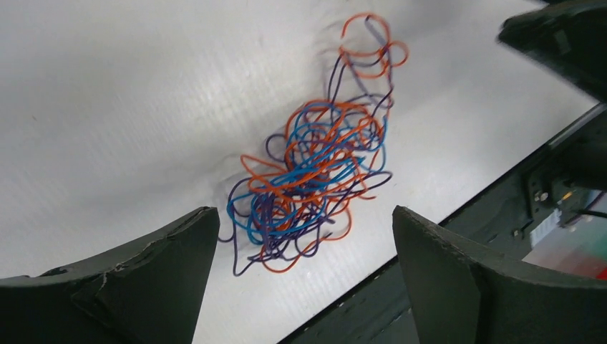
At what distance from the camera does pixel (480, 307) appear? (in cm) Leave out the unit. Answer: 7.3
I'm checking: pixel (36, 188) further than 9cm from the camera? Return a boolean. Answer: True
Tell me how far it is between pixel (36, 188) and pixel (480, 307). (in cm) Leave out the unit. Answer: 23.0
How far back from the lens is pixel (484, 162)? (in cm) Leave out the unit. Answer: 34.2
